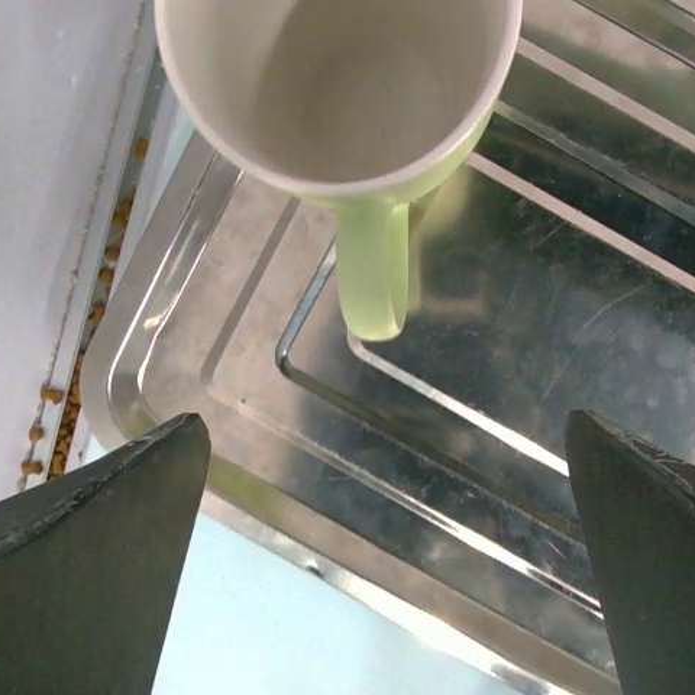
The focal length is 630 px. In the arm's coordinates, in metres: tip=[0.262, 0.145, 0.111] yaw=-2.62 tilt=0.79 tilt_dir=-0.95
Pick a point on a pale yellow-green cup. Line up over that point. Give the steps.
Pale yellow-green cup: at (338, 90)
Where the gripper would land: (411, 376)
Gap right in the image ≈ -0.028 m
Gap up in the image ≈ 0.110 m
Image right, in the arm's axes = (cos(yaw), sin(yaw)) = (cos(-2.62), sin(-2.62)) = (-0.867, -0.498)
Image up, in the arm's axes = (-sin(yaw), cos(yaw)) = (0.498, -0.867)
Move = gap right × image right + gap up × image up = -0.028 × (-0.867, -0.498) + 0.110 × (0.498, -0.867) = (0.079, -0.081) m
Goal = tip + move = (0.262, 0.145) + (0.079, -0.081) = (0.341, 0.064) m
Distance to move = √(0.079² + (-0.081)²) = 0.113 m
Already lined up (within 0.02 m)? 0.113 ≥ 0.02, so no
